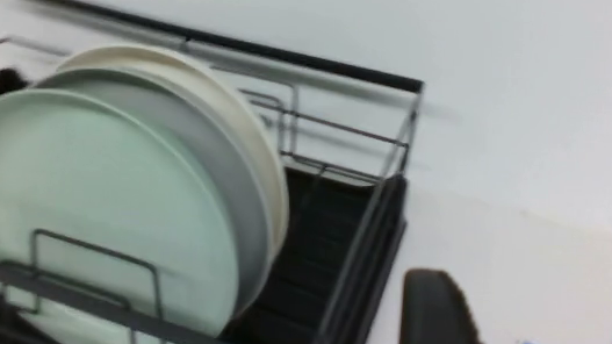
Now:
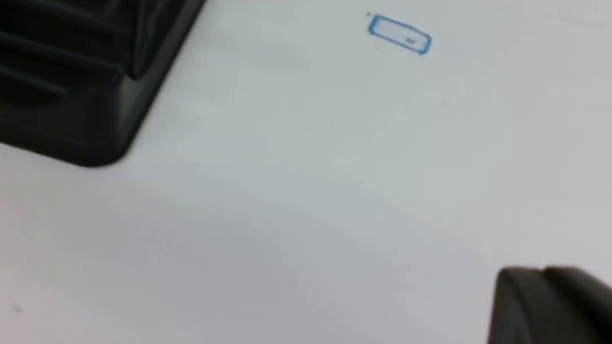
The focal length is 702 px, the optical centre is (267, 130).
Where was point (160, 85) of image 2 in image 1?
out of view
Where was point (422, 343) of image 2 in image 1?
out of view
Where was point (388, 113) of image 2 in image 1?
out of view
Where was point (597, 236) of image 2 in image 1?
out of view
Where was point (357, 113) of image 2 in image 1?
out of view
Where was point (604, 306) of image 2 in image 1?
on the gripper
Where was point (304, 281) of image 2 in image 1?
out of view
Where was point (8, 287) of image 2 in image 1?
out of view
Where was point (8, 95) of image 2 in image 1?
out of view
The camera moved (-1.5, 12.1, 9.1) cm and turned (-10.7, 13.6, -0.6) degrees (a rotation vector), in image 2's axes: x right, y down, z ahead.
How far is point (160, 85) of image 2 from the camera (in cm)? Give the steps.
Same point in image 1: out of view, so can't triangulate
Estimated depth: about 33.9 cm
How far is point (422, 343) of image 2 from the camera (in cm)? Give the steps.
Same point in image 1: out of view, so can't triangulate
Estimated depth: about 27.7 cm
